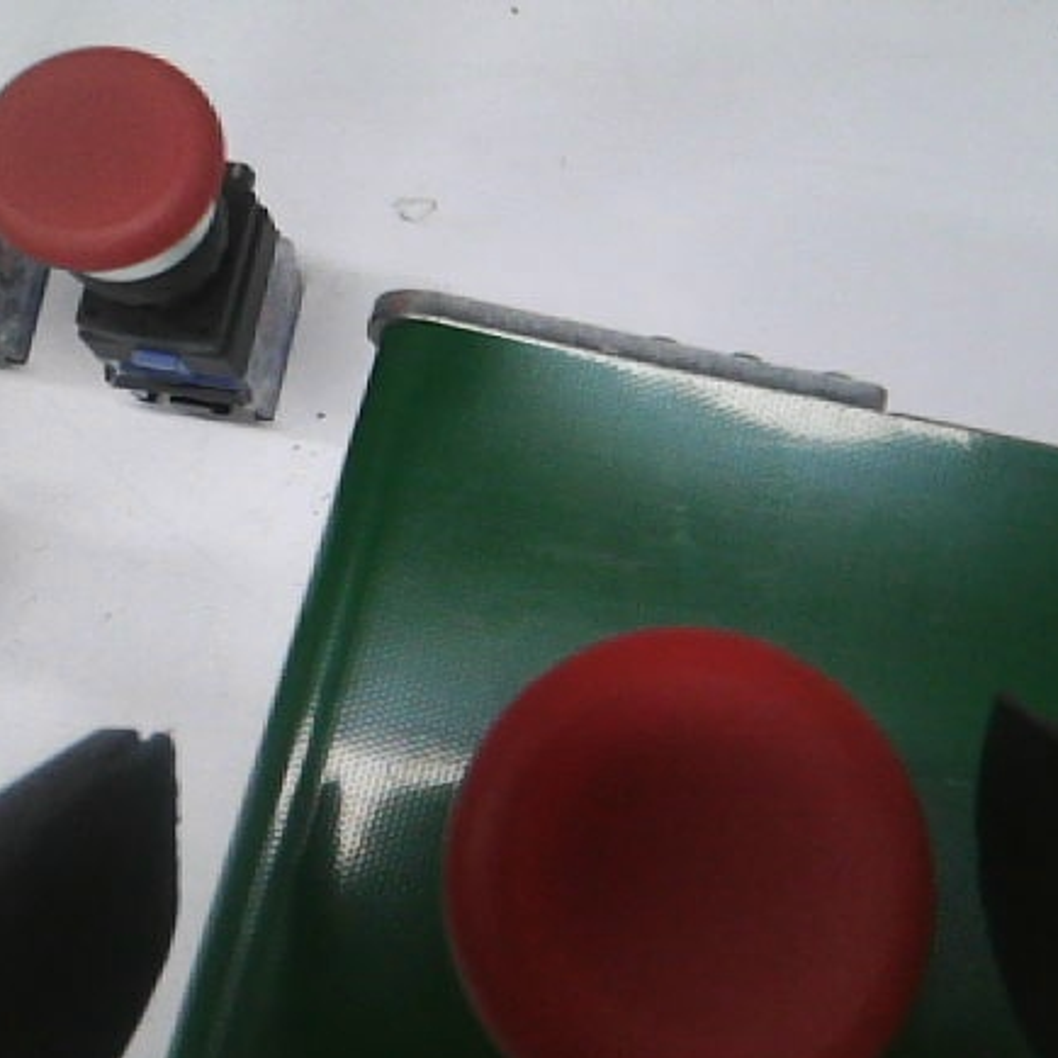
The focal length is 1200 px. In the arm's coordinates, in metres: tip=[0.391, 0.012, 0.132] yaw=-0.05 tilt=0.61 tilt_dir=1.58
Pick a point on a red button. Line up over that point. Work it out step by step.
Red button: pixel (689, 888)
Where the gripper would land: (576, 875)
Error right in the picture ~ 0.011 m
Error up in the picture ~ -0.001 m
Picture right, in the arm's axes = (cos(yaw), sin(yaw)) = (cos(-0.05), sin(-0.05)) = (0.999, -0.050)
Picture up, in the arm's axes = (-sin(yaw), cos(yaw)) = (0.050, 0.999)
Move = error right * picture right + error up * picture up = 0.011 * (0.999, -0.050) + (-0.001) * (0.050, 0.999) = (0.011, -0.002) m
New position = tip + move = (0.391, 0.012) + (0.011, -0.002) = (0.402, 0.010) m
Length of the move = sqrt(0.011**2 + (-0.002)**2) = 0.011 m
Lined up before moving (within 0.02 m)? 0.011 < 0.02, so yes
